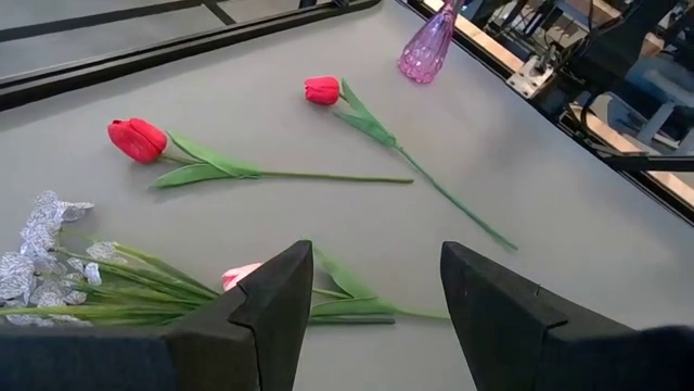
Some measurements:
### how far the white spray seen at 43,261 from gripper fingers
28.7 cm.

